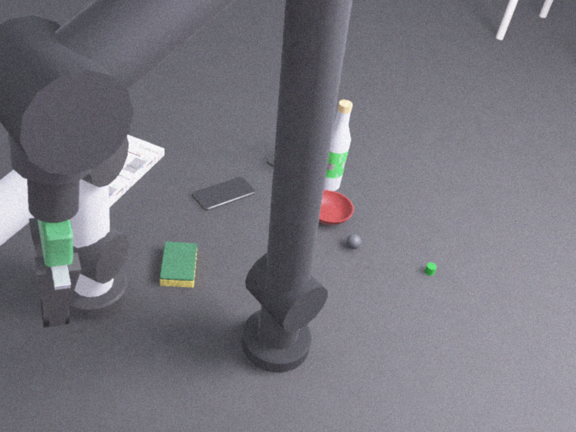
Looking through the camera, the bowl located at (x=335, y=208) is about 1451 millimetres away.
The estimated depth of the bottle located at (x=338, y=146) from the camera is 1416 millimetres.
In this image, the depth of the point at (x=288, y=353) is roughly 1087 millimetres.
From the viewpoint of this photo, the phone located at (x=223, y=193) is 1432 millimetres away.
